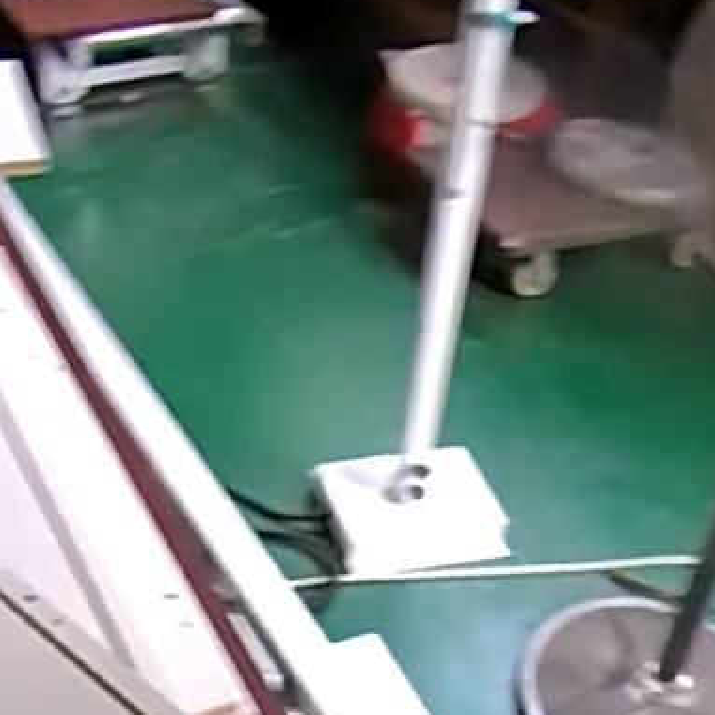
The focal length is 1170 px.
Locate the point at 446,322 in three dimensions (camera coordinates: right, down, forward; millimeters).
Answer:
(138, -53, 1836)

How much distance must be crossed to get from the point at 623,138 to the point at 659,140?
0.295 feet

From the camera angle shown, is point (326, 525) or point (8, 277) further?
point (326, 525)

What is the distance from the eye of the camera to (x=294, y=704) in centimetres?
95.1

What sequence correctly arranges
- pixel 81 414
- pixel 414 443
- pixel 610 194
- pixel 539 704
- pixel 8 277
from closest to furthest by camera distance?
pixel 81 414 < pixel 8 277 < pixel 539 704 < pixel 414 443 < pixel 610 194

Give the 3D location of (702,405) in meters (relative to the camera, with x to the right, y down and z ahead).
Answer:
(0.678, 0.096, 2.356)

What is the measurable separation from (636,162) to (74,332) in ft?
5.418

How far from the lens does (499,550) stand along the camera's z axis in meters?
1.983

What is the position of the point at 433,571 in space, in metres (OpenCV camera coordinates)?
(0.128, 0.360, 1.971)

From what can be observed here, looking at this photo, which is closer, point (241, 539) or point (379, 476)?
point (241, 539)

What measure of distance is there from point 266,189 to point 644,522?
3.487ft

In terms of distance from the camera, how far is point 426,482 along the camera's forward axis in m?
1.989

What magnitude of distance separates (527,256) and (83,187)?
3.434ft

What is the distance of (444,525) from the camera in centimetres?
198.6

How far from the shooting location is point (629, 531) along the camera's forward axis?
96.15 inches

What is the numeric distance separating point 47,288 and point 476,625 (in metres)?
0.883

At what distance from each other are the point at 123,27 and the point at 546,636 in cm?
177.0

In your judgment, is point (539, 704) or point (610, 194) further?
point (610, 194)

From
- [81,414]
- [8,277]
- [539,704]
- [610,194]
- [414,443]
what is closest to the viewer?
[81,414]

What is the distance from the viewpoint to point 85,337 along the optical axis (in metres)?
1.433

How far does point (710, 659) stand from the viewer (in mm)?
1741

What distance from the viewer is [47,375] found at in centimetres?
111.4

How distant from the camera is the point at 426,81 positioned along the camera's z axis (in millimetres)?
2646
